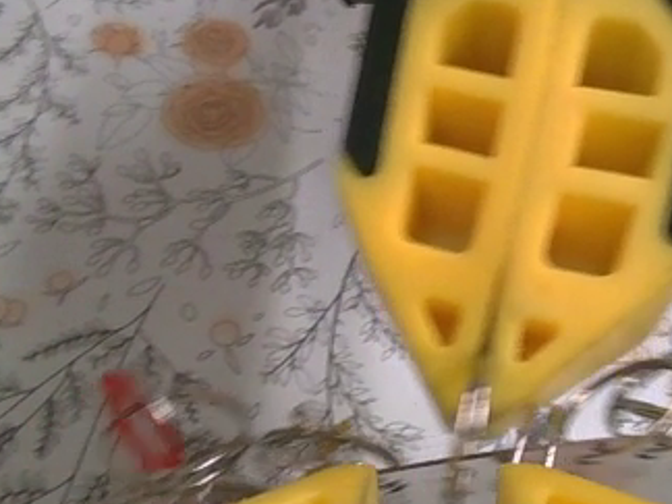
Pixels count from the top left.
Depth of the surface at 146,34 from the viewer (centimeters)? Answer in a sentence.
The camera is 34 cm from the surface at 146,34.
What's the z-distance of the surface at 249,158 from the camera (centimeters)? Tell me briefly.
About 30 cm from the camera.
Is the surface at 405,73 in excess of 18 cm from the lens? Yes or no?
No
